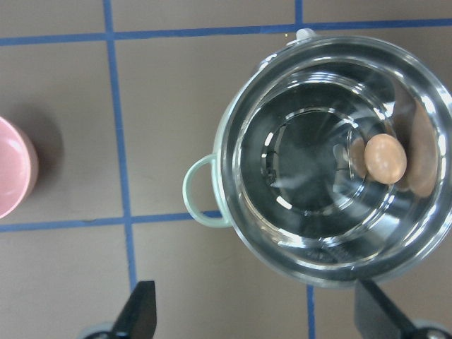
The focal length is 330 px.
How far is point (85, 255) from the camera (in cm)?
43.5
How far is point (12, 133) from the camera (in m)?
0.397
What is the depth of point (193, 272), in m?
0.443
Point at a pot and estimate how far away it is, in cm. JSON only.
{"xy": [297, 193], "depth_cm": 40.9}
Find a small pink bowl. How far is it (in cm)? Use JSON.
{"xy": [18, 153], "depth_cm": 41.2}
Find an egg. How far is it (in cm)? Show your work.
Location: (385, 157)
Edge pixels: (385, 133), (385, 183)
Size in pixels = 183 − 133 = 50 px
Physical size ≈ 5.8 cm
Depth = focal length × physical size / size in pixels = 330 × 5.8 / 50 = 38.3 cm
